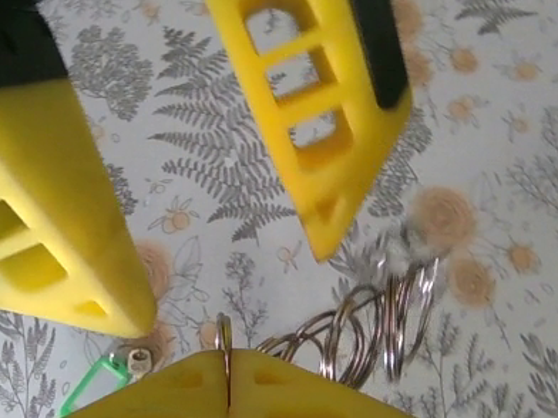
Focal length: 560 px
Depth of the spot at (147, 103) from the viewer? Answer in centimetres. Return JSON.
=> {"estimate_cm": 36.0}
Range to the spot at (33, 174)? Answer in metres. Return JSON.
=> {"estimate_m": 0.095}
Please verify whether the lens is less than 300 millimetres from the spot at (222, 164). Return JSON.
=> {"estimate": false}
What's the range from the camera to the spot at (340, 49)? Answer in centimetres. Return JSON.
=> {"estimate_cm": 8.8}
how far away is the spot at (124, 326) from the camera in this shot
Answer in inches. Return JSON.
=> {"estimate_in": 4.3}
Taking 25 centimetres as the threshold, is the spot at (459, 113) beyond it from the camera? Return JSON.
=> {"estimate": true}
